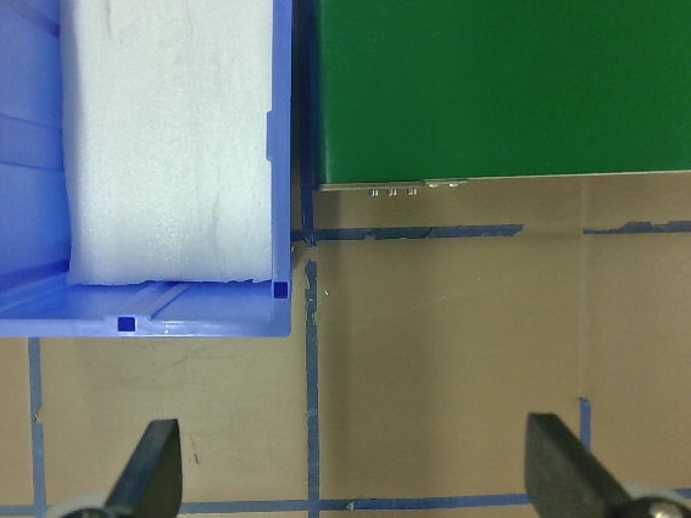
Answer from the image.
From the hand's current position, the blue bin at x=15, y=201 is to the left.
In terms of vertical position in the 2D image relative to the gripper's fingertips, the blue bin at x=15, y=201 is further up.
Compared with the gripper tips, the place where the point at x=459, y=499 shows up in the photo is lower.
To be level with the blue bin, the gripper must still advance 23 cm.
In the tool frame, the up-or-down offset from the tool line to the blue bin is 5 cm up.
